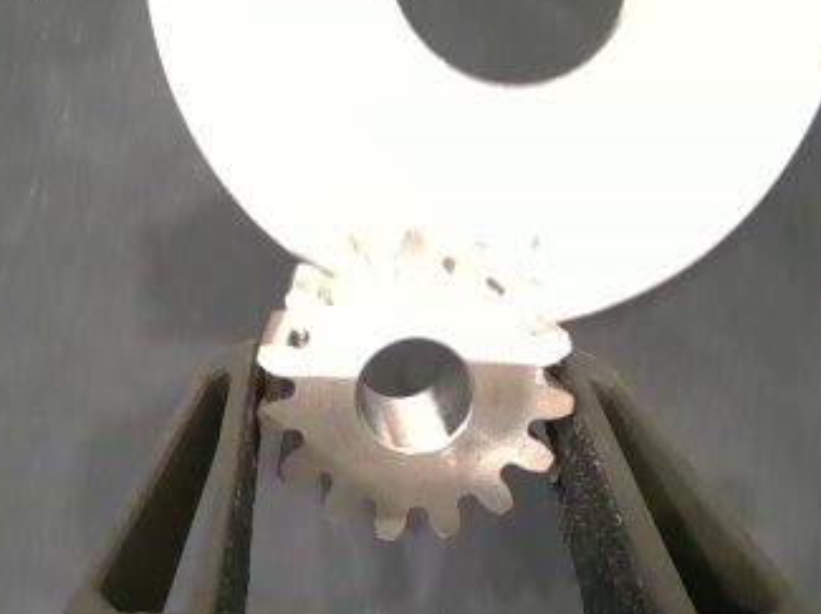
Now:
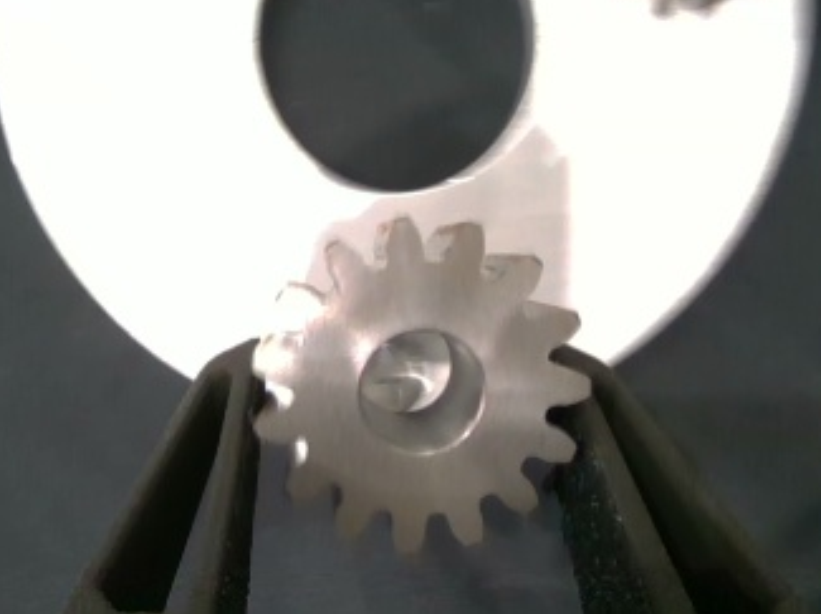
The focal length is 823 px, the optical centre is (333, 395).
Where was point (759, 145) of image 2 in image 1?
[810, 94]
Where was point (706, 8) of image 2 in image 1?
out of view
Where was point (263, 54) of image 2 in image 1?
out of view
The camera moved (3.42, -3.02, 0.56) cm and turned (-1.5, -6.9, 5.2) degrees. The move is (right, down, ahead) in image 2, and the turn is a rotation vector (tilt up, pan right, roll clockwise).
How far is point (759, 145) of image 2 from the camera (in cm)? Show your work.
Match in image 1: (810, 94)
Lens distortion: small
With the camera's turn undone = (810, 94) rotated by (1.5, 6.9, -5.2) degrees = (925, -7)
Shift in x = 925 - 759 = 166 px
Pixels from centre = 925 - 333 = 592 px
Depth = (focal length · move right - pixels from centre · move ahead) / shift = (823 · 3.42 - 592 · 0.56) / 166 = (2814.66 - 331.52) / 166 = 2483.14 / 166 = 15.0 cm
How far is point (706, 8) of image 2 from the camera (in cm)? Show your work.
Match in image 1: out of view, so can't triangulate
Depth by eye ≈ 14.1 cm
